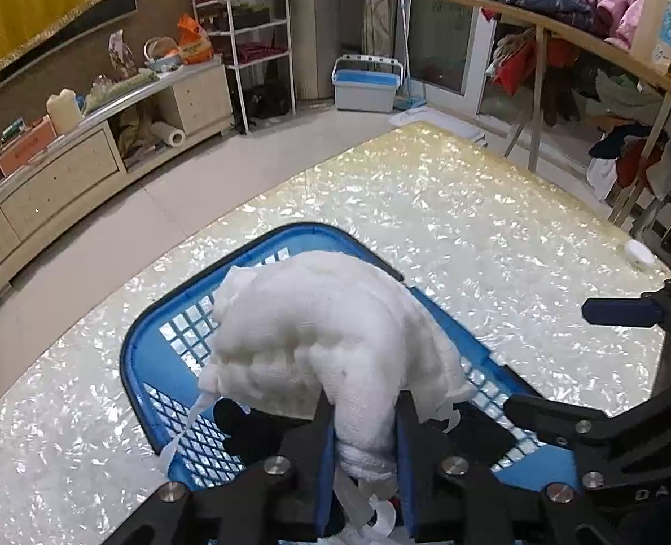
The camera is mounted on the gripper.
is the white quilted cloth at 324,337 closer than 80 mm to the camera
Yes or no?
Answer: no
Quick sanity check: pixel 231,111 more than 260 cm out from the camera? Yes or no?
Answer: no
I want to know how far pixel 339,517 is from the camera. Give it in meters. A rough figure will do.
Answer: 0.17 m
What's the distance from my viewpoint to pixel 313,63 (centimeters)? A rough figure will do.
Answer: 162 cm
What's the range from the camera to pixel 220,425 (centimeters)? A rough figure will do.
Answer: 23 cm
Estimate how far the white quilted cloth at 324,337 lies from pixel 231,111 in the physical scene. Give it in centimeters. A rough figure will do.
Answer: 175 cm
